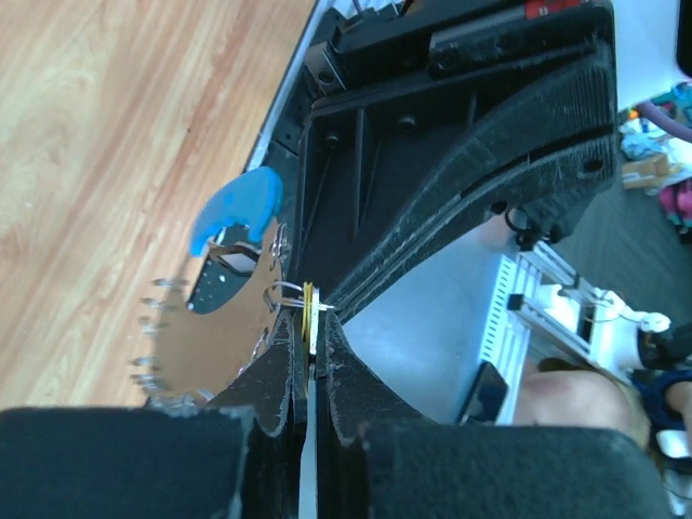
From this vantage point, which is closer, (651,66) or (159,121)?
(651,66)

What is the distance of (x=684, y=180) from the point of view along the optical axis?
3.71 metres

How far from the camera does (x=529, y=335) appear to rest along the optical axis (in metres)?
0.84

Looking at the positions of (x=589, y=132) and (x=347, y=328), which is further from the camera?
(x=347, y=328)

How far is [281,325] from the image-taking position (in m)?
0.12

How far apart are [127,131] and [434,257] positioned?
17.38 inches

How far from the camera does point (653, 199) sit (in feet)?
11.76

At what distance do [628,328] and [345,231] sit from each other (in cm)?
94.4

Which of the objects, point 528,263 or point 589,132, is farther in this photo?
point 528,263

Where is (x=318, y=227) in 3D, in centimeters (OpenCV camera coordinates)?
(-1.0, -1.1, 16.8)

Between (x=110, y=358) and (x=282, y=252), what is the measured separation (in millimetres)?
317

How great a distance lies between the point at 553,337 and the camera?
880 mm

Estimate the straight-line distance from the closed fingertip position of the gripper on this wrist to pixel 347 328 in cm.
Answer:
43.8

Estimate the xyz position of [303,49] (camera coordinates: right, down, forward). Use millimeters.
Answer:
(-52, -252, 557)

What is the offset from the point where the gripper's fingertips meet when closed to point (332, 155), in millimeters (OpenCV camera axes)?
(6, -59, 32)

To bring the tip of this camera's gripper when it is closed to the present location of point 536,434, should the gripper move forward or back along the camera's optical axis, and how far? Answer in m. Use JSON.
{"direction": "back", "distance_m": 0.115}

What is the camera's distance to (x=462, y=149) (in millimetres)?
144

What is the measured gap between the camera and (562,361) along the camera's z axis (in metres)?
0.96

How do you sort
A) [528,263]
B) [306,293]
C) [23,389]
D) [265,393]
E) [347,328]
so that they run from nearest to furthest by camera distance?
[265,393], [306,293], [23,389], [347,328], [528,263]

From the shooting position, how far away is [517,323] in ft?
2.69

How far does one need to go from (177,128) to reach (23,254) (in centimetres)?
18.5

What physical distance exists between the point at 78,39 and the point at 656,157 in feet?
12.62

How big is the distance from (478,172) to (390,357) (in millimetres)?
502

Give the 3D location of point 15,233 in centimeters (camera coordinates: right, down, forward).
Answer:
(-27.3, -2.2, 36.5)

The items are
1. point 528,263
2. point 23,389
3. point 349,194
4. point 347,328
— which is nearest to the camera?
point 349,194

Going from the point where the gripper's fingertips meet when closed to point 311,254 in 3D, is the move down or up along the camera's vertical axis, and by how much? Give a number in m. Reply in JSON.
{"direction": "up", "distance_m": 0.020}

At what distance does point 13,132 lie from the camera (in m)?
0.37
